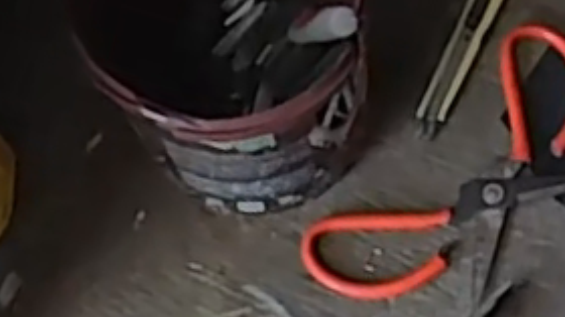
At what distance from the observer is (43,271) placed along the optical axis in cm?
63.9

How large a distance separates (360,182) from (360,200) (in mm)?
11

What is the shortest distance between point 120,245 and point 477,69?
0.23 m

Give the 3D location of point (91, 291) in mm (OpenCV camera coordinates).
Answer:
(-106, 74, 632)

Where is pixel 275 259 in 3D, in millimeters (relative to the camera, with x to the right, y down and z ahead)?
(-4, 56, 627)

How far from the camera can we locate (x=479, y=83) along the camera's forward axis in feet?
2.13

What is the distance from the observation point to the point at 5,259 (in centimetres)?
64.3

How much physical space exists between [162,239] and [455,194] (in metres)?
0.17

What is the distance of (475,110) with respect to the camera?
645mm

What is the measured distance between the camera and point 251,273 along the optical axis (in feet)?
2.05

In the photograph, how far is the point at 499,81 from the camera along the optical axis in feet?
2.12

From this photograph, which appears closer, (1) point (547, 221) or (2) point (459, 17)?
(1) point (547, 221)

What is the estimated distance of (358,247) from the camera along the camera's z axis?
0.62m

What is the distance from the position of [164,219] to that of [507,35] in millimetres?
227

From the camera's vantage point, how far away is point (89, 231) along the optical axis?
643 millimetres

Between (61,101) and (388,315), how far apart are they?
0.23m

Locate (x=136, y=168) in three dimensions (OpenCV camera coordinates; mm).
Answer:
(-84, 6, 654)

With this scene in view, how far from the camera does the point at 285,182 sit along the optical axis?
23.55 inches
